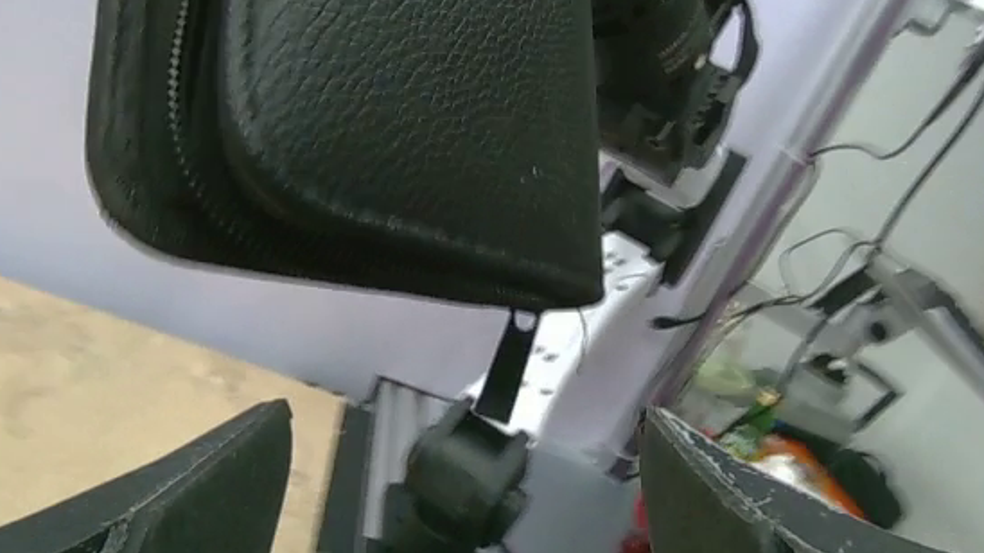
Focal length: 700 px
How far left/right must the TCP travel to sit in line with the black zippered fabric case at x=343, y=63? Reply in plain English.
For the fingers to line up with the black zippered fabric case at x=343, y=63, the hand should shift 15 mm to the left.
How far ahead of the fingertips is the black zippered fabric case at x=343, y=63, measured along the gripper's pointing direction? Reply in plain English.
Depth-wise, along the approach, the black zippered fabric case at x=343, y=63 lies in front of the fingers by 17 mm.
